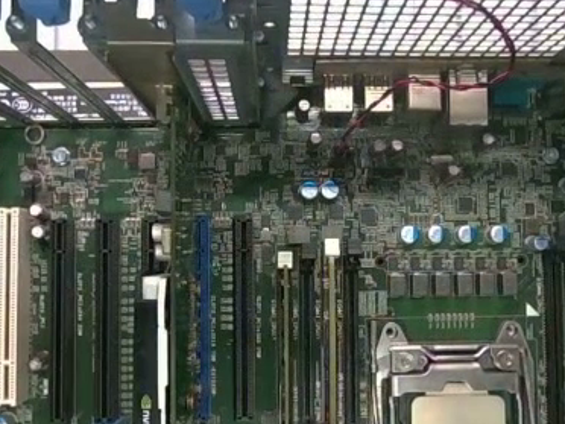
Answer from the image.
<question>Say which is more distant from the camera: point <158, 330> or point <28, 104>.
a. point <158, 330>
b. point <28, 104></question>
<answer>b</answer>
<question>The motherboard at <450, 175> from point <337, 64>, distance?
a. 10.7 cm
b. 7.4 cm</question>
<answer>b</answer>
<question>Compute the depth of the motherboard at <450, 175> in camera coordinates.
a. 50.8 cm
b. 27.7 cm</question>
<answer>b</answer>
